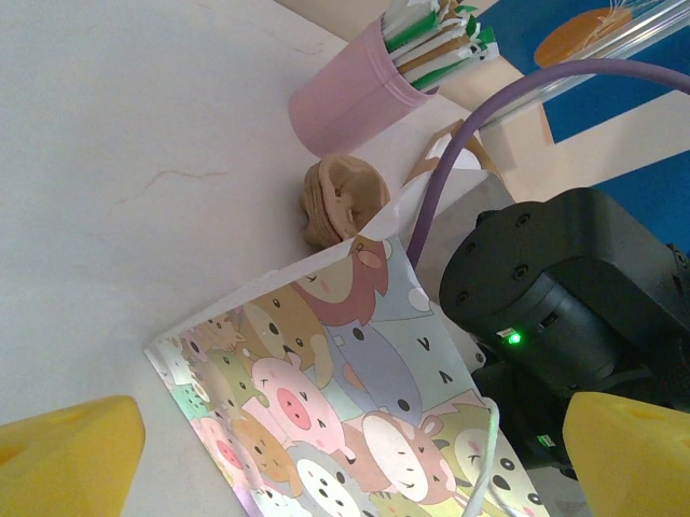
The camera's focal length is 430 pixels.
up or down in the cam view to aim at the pink straw cup
up
tool tip to the cartoon-print bag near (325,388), distance please
Use cm. Just the number.
11.9
How far must the jaws travel forward to reach the level of the pink straw cup in cm? Just the number.
41.8
How far left/right must the TCP travel to sit in line with the pink straw cup in cm? Just the number. Count right as positive.
+0.9
